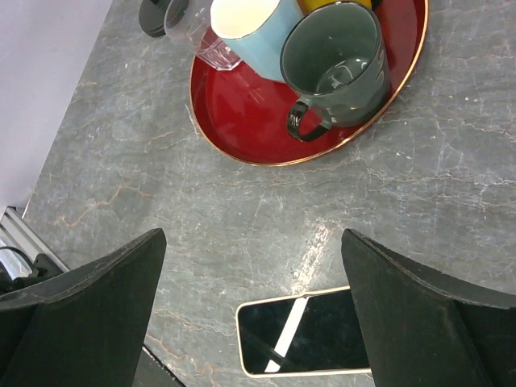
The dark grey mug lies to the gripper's right.
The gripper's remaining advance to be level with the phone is 0.014 meters.
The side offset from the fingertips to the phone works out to 0.048 meters to the right.
